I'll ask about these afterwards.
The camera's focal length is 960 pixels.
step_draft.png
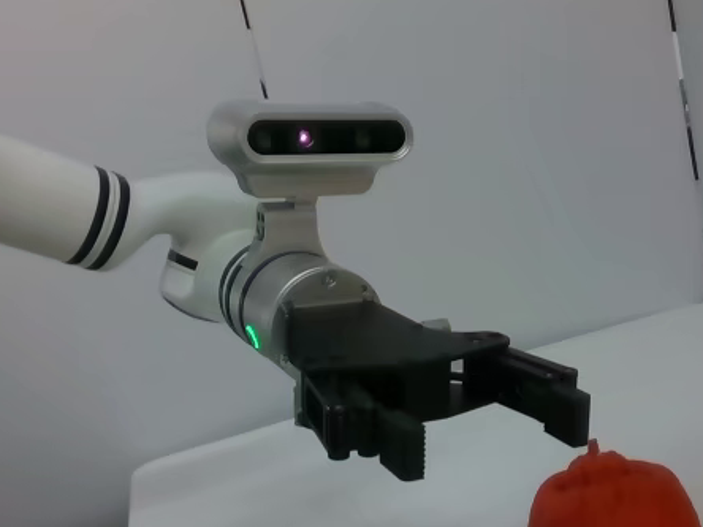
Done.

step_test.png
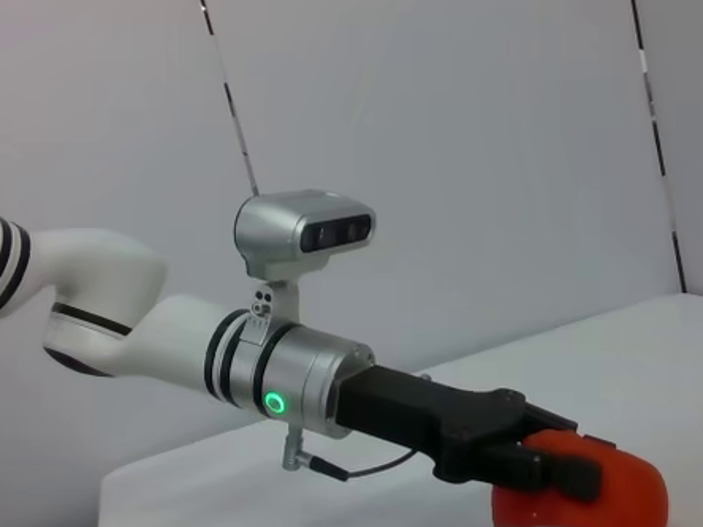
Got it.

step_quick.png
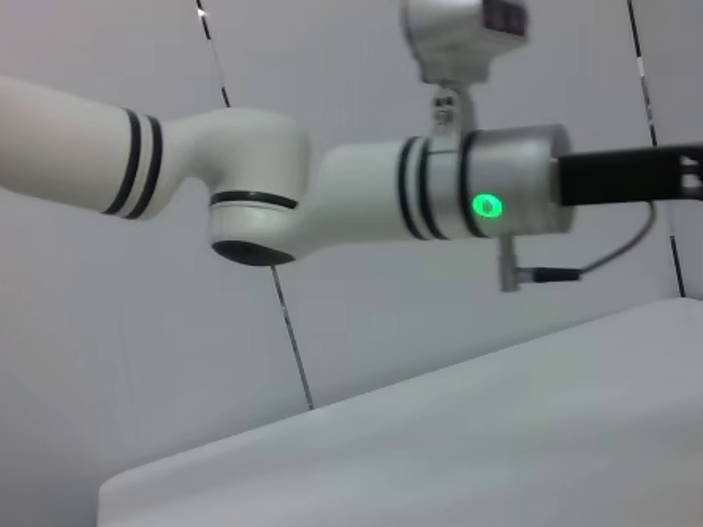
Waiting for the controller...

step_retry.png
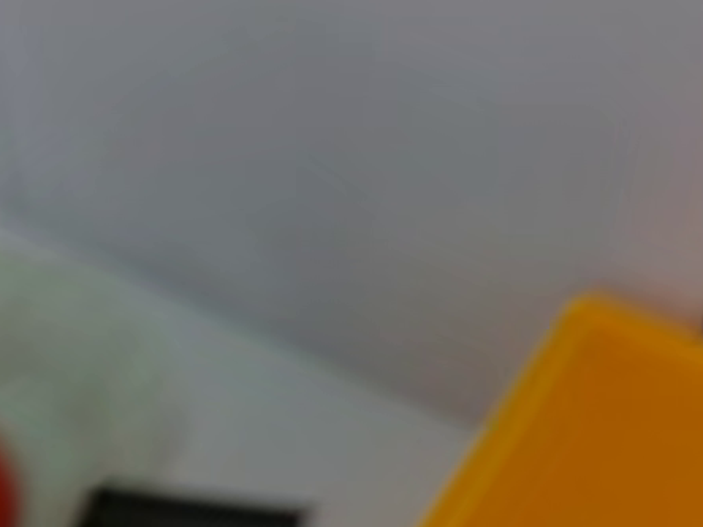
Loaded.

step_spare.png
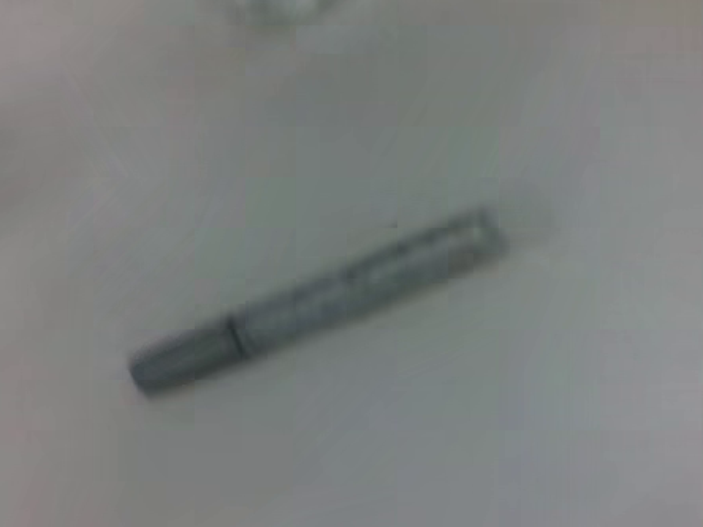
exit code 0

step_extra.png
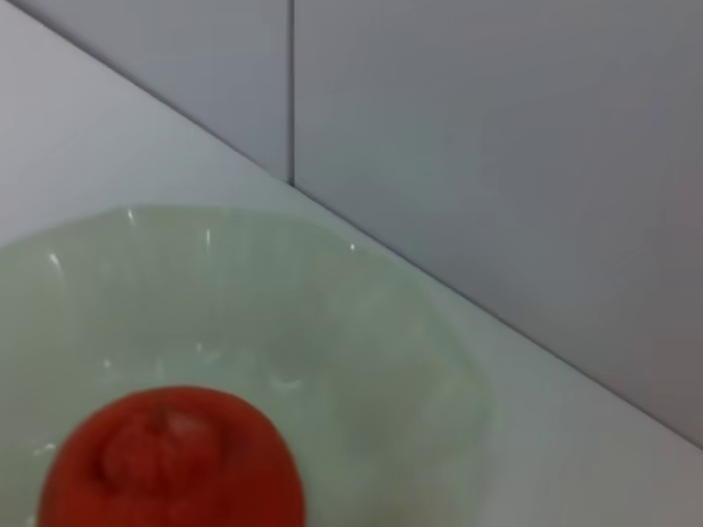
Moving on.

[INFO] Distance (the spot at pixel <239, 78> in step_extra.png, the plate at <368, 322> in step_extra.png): 18 centimetres.
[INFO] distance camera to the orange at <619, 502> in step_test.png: 44 centimetres.
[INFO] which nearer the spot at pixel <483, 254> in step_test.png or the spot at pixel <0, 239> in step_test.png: The spot at pixel <0, 239> in step_test.png.
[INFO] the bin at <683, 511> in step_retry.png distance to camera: 42 centimetres.
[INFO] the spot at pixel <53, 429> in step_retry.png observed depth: 45 centimetres.
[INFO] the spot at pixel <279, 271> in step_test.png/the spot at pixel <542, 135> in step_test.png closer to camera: The spot at pixel <279, 271> in step_test.png.
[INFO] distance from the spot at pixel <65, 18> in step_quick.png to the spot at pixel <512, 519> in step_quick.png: 55 centimetres.
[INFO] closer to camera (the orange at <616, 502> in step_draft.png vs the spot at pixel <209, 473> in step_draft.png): The orange at <616, 502> in step_draft.png.
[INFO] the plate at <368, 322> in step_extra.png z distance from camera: 38 centimetres.
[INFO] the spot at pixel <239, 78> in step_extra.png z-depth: 50 centimetres.
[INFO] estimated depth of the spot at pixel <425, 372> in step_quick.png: 94 centimetres.
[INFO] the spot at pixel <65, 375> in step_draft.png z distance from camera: 86 centimetres.
